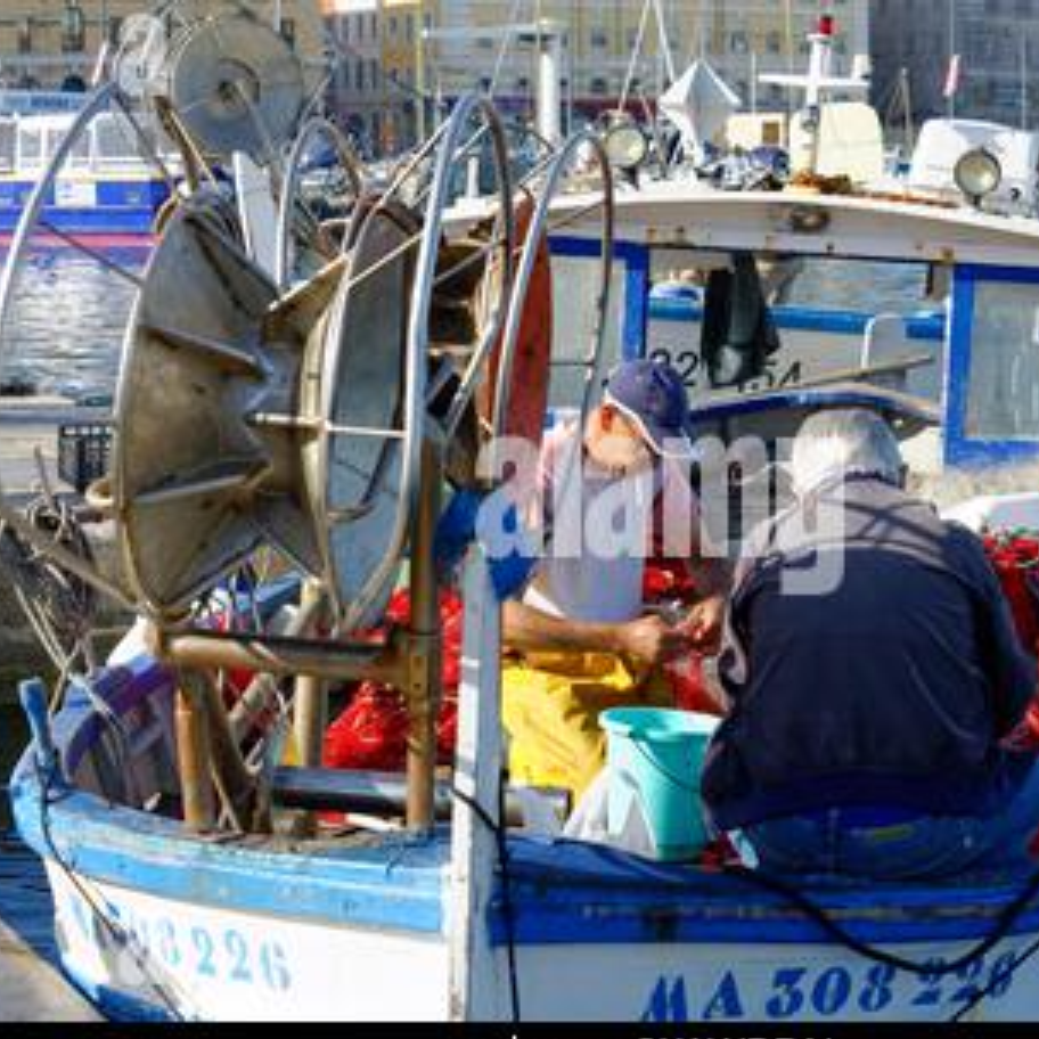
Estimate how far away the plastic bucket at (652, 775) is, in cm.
614.5
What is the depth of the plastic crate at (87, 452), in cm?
1306.2
